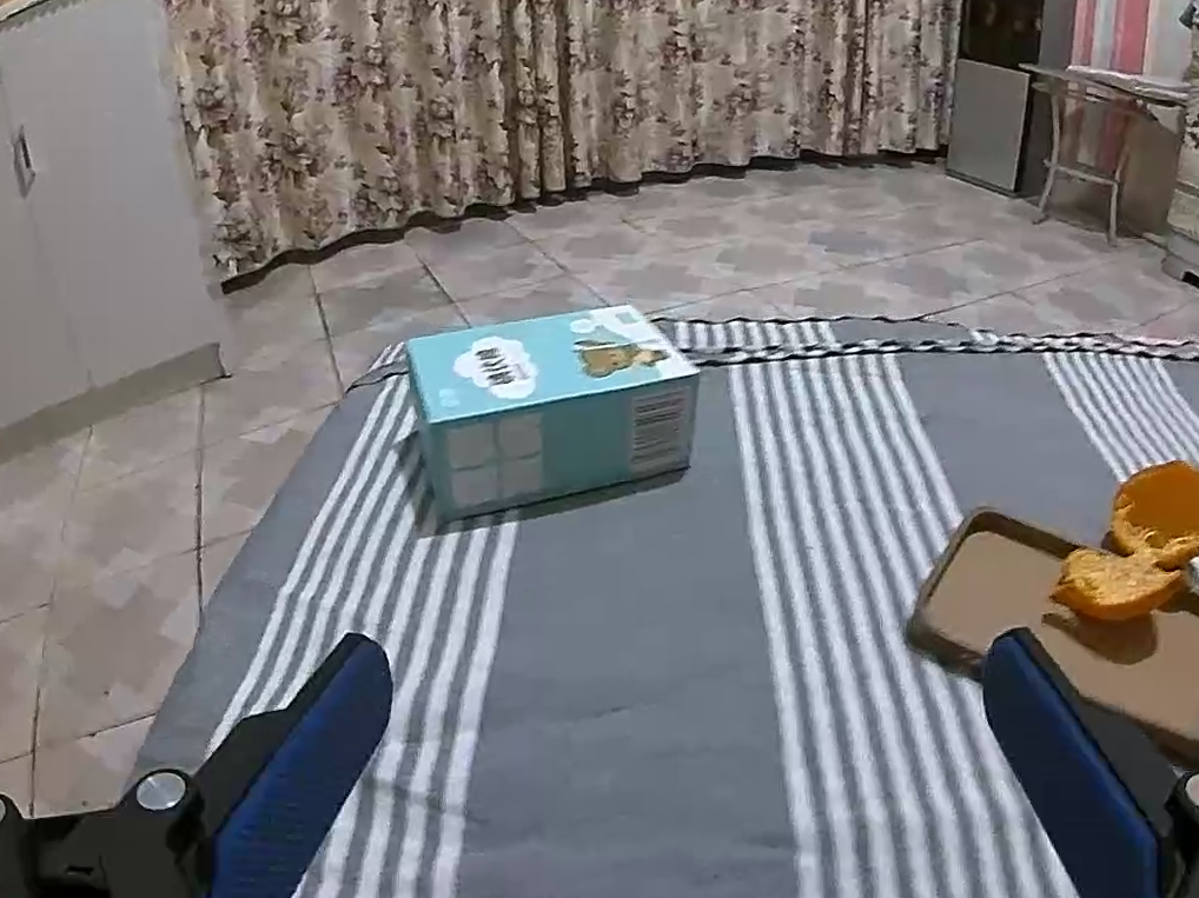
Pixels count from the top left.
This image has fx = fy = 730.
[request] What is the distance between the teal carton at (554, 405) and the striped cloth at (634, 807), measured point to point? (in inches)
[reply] roughly 5.7 in
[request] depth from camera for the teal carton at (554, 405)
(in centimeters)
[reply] roughly 26.2 cm
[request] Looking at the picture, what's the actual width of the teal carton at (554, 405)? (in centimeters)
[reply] roughly 10.8 cm
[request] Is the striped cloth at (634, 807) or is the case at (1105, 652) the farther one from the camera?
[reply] the case
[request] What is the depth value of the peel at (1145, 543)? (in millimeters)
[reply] roughly 236 mm
